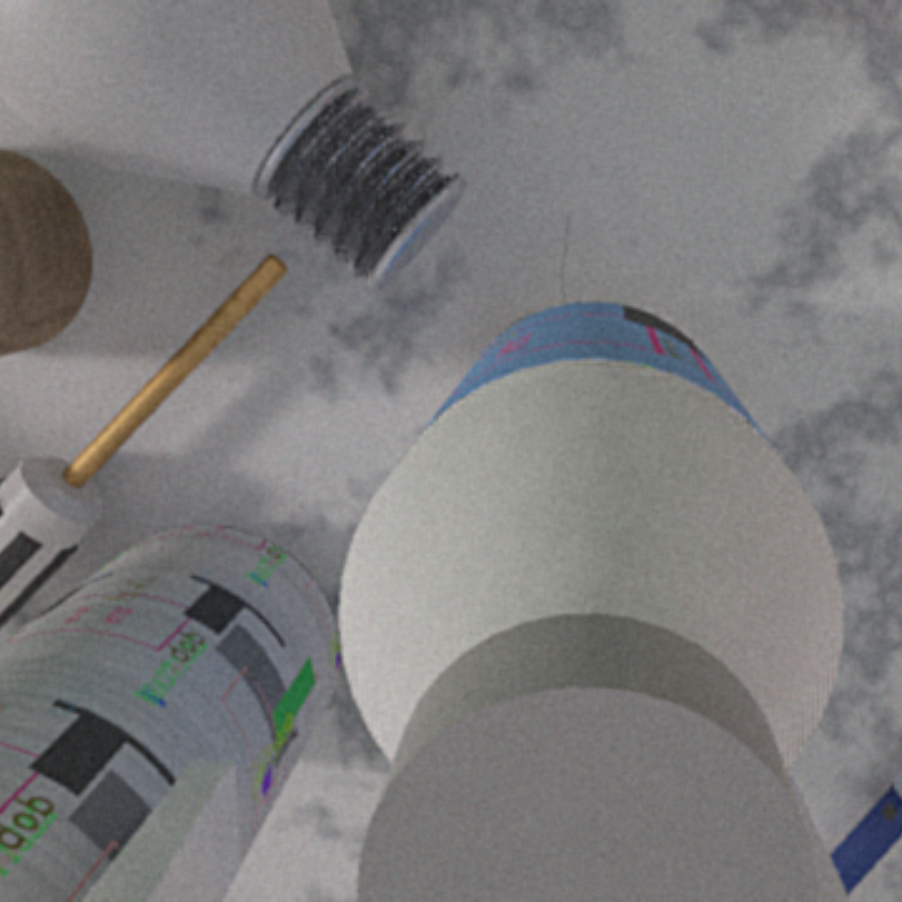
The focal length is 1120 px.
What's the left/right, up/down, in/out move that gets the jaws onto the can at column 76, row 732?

Left: 54 millimetres; up: 8 millimetres; forward: 8 millimetres.

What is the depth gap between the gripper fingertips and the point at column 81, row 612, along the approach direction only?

43 millimetres.

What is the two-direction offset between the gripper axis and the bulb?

Left: 44 millimetres; up: 87 millimetres.

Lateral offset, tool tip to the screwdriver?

Left: 92 millimetres.

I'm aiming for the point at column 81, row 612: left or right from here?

Left.

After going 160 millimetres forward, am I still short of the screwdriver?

No.

